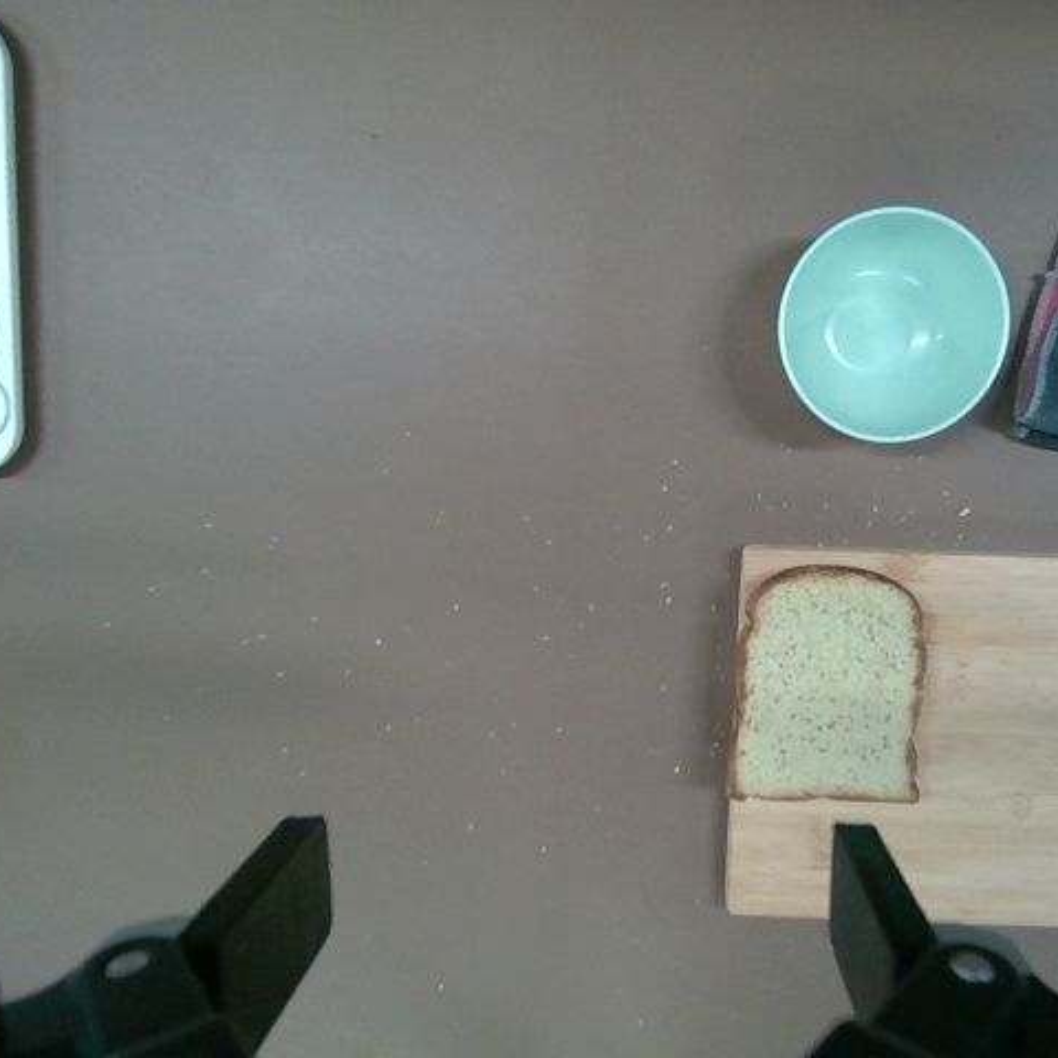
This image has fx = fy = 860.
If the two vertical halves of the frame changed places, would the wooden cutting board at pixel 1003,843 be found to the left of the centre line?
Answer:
Yes
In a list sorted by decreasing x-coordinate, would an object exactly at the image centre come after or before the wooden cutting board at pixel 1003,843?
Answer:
After
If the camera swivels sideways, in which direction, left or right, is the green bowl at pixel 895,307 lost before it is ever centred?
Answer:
Left
